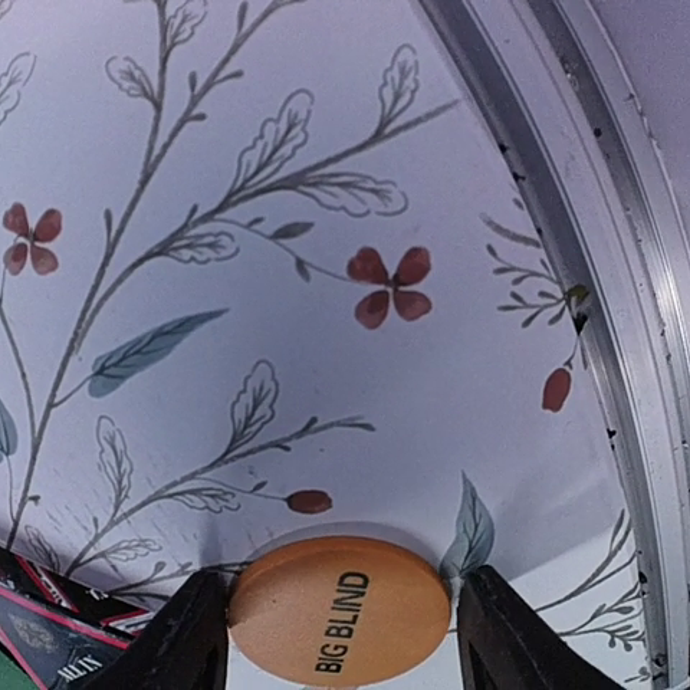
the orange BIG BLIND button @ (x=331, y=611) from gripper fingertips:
0.2 in
